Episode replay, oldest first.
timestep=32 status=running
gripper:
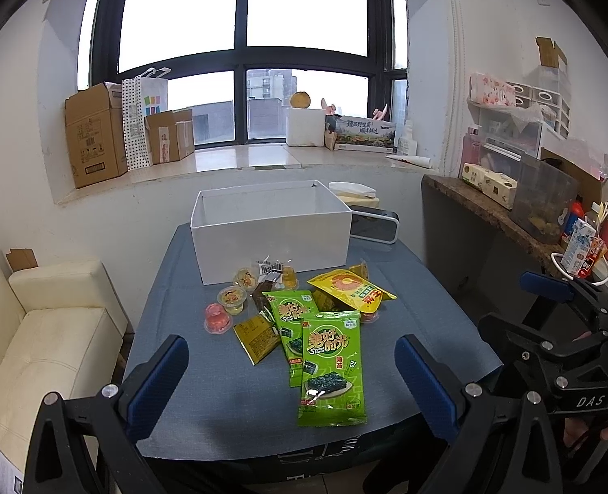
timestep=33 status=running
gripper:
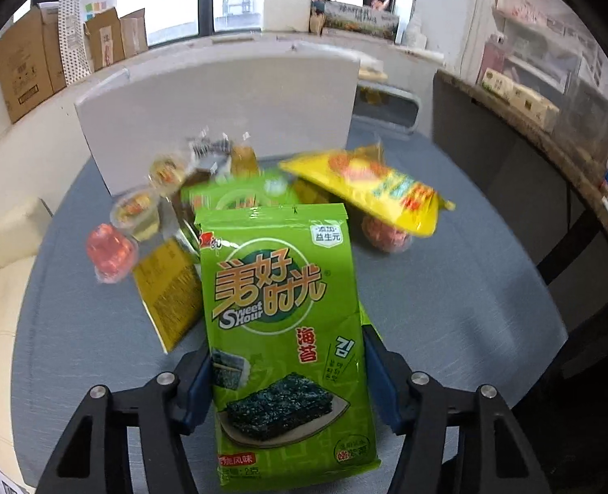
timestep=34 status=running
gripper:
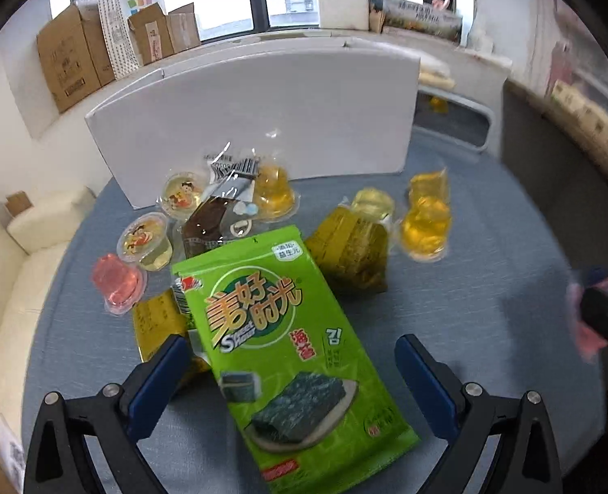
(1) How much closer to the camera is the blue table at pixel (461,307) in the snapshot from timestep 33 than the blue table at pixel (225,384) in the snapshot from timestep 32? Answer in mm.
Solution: 104 millimeters
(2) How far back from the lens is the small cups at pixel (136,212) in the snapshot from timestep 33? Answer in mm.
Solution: Roughly 164 millimeters
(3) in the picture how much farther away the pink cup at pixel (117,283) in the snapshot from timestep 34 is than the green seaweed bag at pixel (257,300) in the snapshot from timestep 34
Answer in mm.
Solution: Roughly 25 millimeters
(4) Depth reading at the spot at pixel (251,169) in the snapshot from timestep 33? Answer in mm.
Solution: Roughly 227 millimeters
